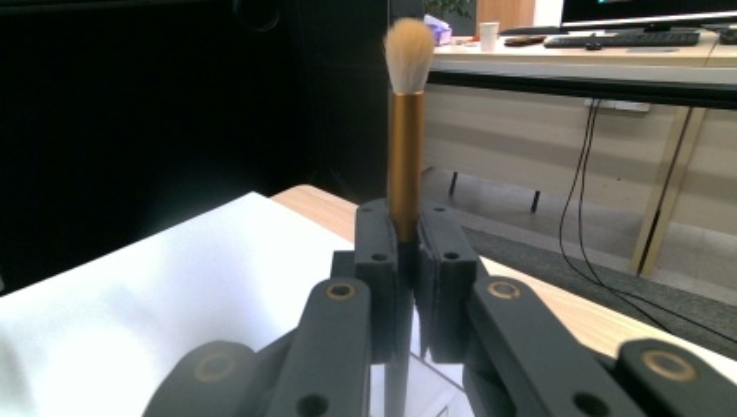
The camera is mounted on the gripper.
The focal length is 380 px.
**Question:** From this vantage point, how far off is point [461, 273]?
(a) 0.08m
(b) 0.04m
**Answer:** a

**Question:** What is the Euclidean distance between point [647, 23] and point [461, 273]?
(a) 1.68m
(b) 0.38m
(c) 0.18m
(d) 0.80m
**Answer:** a

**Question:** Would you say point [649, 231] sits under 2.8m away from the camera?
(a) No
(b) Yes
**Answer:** b

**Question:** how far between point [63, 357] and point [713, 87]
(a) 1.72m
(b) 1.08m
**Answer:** b

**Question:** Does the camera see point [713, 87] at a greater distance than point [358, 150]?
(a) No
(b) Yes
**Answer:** a

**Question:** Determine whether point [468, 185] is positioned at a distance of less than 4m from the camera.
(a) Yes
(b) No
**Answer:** a

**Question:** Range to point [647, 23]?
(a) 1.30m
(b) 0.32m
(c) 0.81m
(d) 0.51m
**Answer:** a

